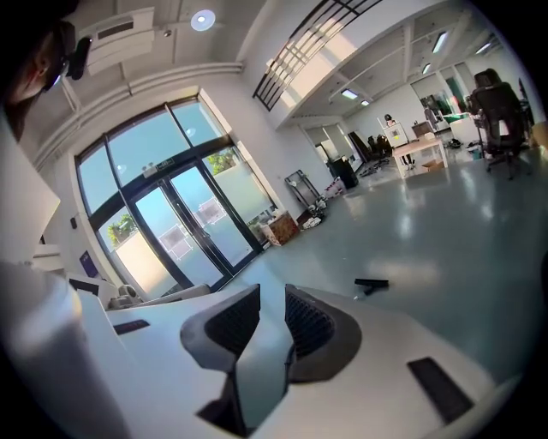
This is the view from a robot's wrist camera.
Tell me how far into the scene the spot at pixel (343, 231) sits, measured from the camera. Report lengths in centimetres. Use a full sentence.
The z-distance from the camera to the spot at pixel (343, 231) is 174.2 cm.

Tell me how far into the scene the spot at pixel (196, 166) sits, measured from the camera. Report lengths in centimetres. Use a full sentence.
The z-distance from the camera to the spot at pixel (196, 166) is 241.0 cm.

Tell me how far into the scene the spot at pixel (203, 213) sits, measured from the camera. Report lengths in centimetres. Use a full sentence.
The z-distance from the camera to the spot at pixel (203, 213) is 242.0 cm.

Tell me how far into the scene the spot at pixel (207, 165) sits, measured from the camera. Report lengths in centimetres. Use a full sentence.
The z-distance from the camera to the spot at pixel (207, 165) is 256.0 cm.

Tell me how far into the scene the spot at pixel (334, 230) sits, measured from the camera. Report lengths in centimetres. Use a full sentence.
The z-distance from the camera to the spot at pixel (334, 230) is 193.9 cm.

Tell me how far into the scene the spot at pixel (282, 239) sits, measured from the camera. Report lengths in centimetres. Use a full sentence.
The z-distance from the camera to the spot at pixel (282, 239) is 263.7 cm.

